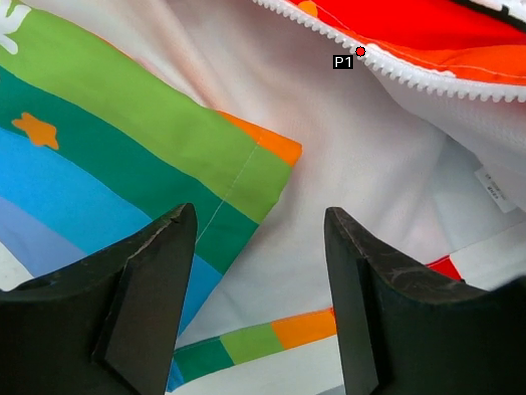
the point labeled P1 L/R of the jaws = right
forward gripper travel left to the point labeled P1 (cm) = 4.2
